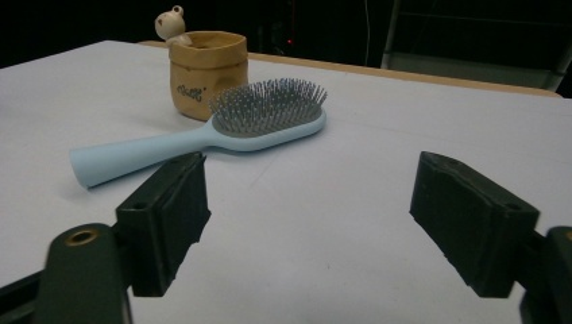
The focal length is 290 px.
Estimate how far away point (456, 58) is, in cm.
146.3
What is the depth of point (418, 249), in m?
0.175
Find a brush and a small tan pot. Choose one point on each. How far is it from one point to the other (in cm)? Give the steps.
Brush: pixel (269, 112), depth ≈ 25.8 cm
Small tan pot: pixel (209, 64), depth ≈ 27.0 cm
Gap in the image plane ≈ 7.3 cm
Depth gap = 27.0 - 25.8 = 1.2 cm
Distance = √(gap in the image plane² + depth gap²) = √(7.3² + 1.2²) = 7.4 cm
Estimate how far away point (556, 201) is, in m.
0.202
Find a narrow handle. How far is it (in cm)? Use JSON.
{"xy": [101, 162], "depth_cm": 22.0}
